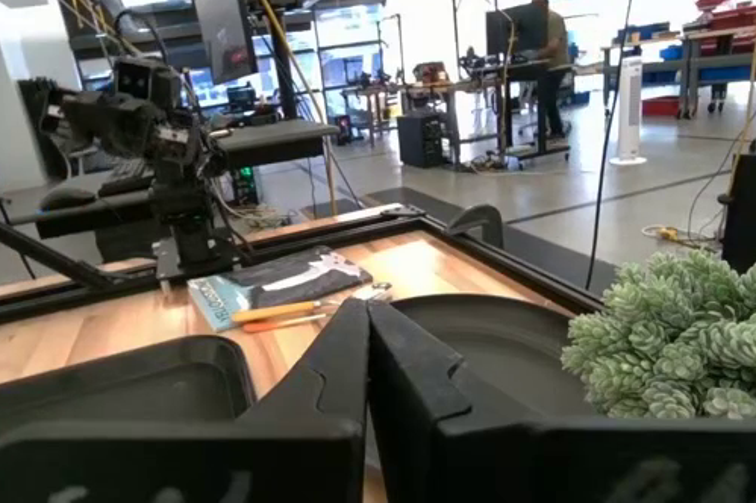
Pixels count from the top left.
Which direction, left or right, aligns the end effector with the plant @ (691,350)?
Answer: Right
In the approach direction, what's the distance between the fingertips and the plant @ (691,350)? Measure in meters.
Answer: Approx. 0.110 m
